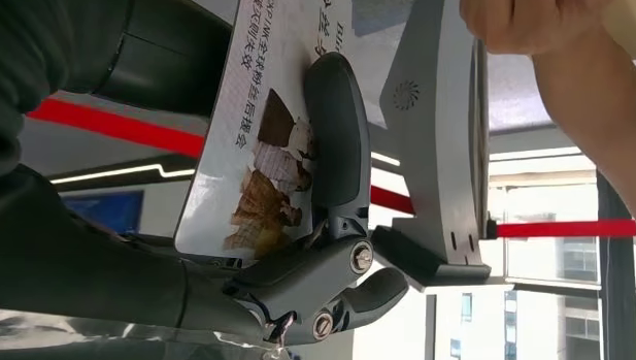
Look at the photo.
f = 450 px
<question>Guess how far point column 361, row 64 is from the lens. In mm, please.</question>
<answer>Approximately 2486 mm</answer>
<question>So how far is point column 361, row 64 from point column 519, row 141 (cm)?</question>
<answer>Approximately 170.9 cm</answer>
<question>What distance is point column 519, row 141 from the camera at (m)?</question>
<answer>Approximately 3.470 m</answer>
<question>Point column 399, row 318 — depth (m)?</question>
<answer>Approximately 3.562 m</answer>
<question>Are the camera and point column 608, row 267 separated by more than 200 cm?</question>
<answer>Yep</answer>
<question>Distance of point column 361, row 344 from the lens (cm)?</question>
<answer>Approximately 316.1 cm</answer>
